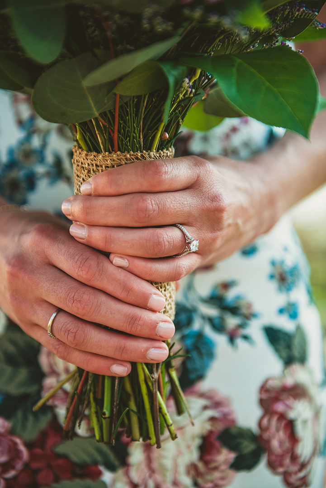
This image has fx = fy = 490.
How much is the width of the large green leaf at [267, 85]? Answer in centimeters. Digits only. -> 4
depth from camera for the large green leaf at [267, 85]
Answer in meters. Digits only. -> 0.24
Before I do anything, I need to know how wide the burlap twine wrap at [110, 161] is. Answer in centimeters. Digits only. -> 6
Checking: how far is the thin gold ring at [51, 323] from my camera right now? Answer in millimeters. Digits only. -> 303
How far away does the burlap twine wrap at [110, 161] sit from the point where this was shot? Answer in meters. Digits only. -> 0.29
